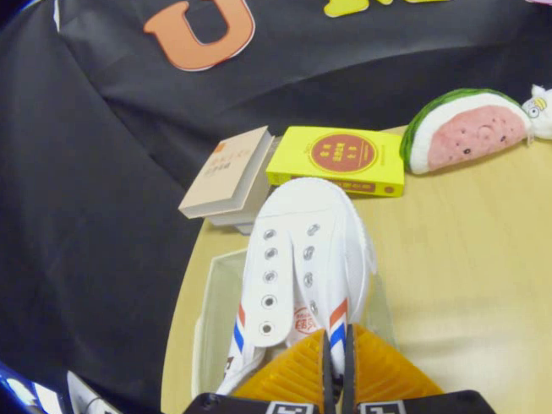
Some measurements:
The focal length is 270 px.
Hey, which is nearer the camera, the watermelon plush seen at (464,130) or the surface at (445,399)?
surface at (445,399)
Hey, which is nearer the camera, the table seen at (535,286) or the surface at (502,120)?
table seen at (535,286)
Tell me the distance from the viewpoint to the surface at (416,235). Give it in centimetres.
40.9
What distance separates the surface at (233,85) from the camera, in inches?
27.6
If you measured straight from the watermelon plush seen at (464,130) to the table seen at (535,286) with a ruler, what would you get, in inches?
13.1
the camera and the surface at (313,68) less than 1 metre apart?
yes
